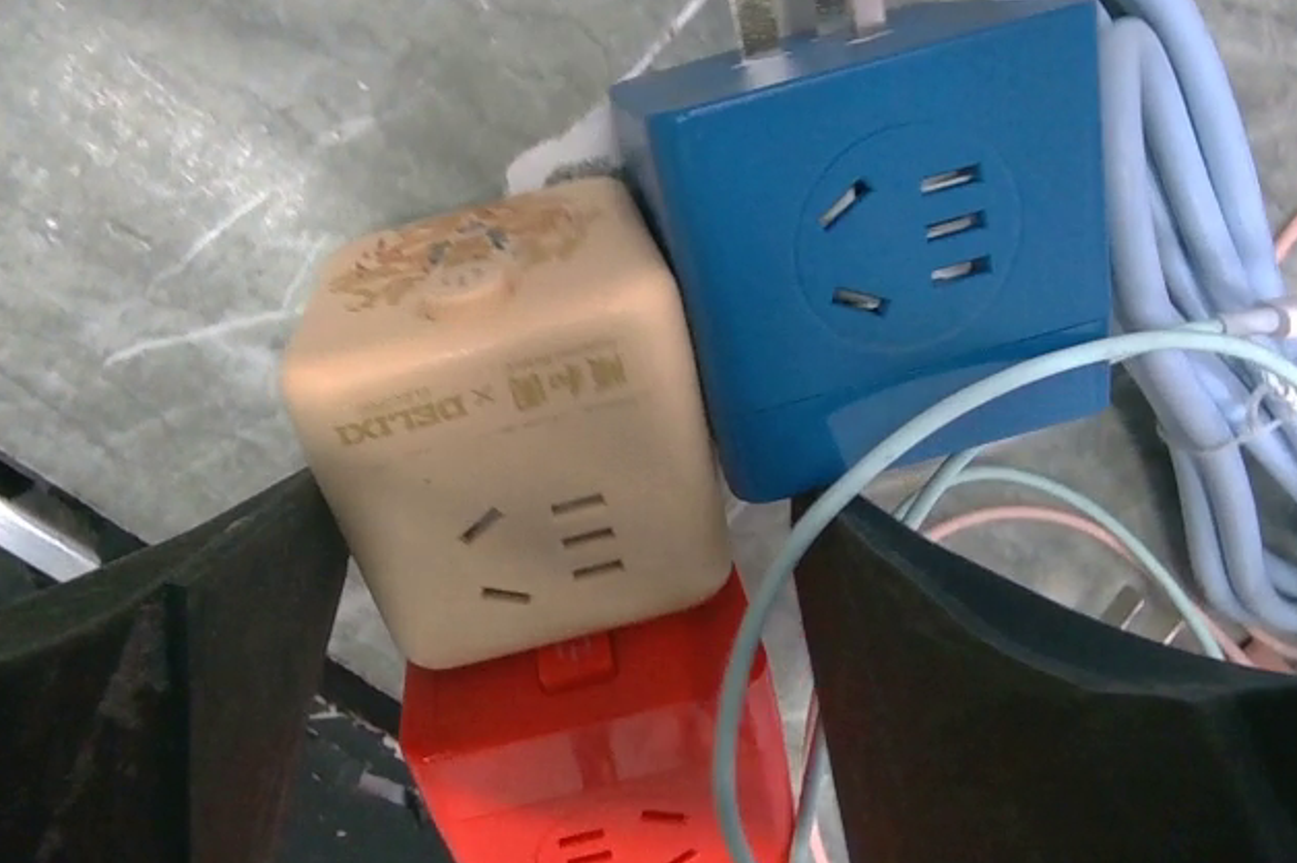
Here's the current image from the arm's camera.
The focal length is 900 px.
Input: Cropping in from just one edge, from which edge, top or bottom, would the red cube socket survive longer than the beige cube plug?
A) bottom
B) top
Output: B) top
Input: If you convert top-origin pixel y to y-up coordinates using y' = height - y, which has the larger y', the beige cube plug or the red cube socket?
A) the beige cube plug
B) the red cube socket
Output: A) the beige cube plug
